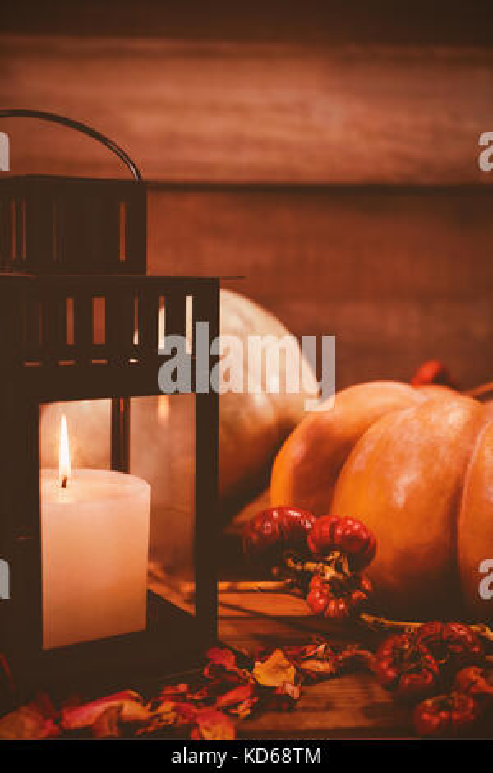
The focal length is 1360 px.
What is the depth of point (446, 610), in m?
0.875
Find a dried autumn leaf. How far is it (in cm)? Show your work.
Location: (101, 706)
Edges: (61, 719), (145, 706)
Apparent span = √((145 - 61)² + (719 - 706)²) = 85 px
Actual span ≈ 4.5 cm
Depth = focal length × actual span / apparent span = 1360 × 4.5 / 85 = 72.0 cm
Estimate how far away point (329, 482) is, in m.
0.956
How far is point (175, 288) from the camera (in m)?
0.767
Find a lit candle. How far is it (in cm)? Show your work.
Location: (92, 551)
Edges: (64, 418), (92, 638)
Apparent span = √((92 - 64)² + (638 - 418)²) = 222 px
Actual span ≈ 12.6 cm
Depth = focal length × actual span / apparent span = 1360 × 12.6 / 222 = 77.2 cm
